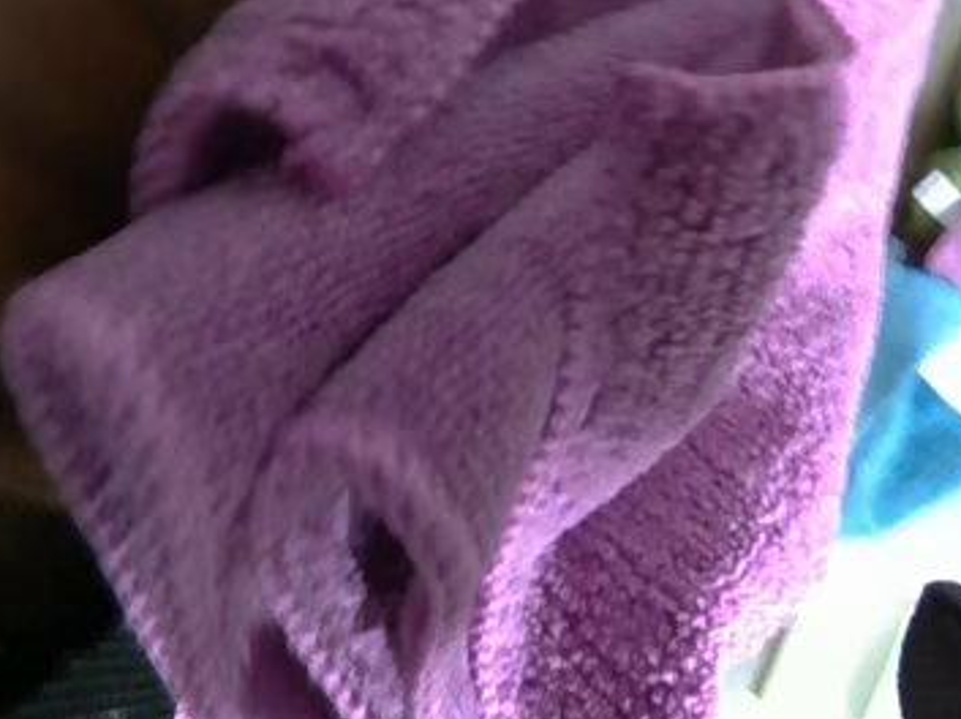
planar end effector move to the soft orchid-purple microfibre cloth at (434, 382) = Left: 6 mm, then up: 38 mm
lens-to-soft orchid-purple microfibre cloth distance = 67 mm
